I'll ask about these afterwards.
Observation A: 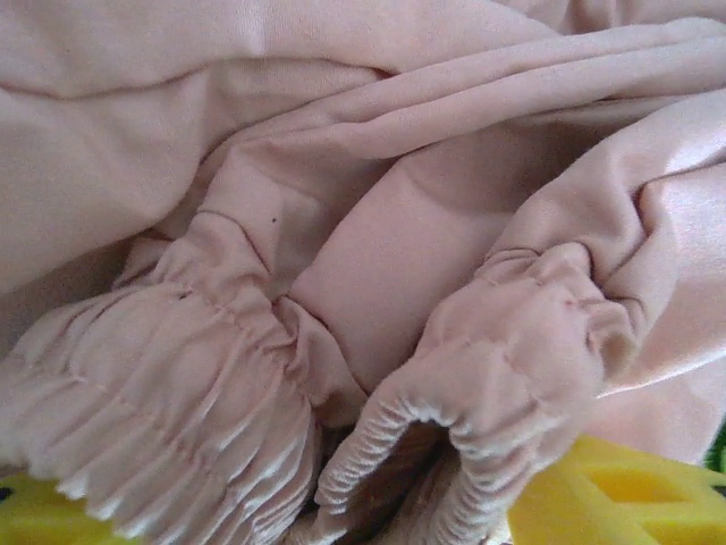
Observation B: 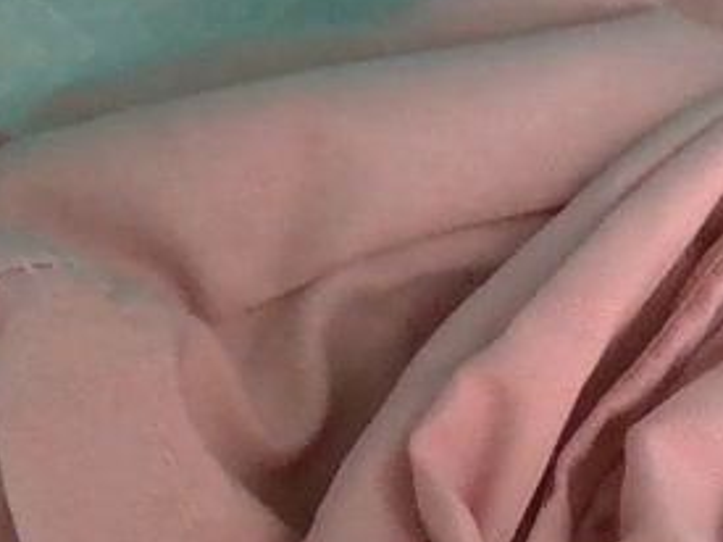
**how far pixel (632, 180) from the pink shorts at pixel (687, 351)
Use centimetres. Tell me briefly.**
Best guess: 2.5 centimeters.

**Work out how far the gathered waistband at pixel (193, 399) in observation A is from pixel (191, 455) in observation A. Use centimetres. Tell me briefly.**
It comes to 0.8 centimeters.

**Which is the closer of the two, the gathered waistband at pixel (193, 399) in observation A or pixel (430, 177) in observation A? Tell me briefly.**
The closer one is the gathered waistband at pixel (193, 399) in observation A.

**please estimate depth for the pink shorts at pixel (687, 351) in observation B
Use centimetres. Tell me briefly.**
It's roughly 12.6 centimeters from the lens.

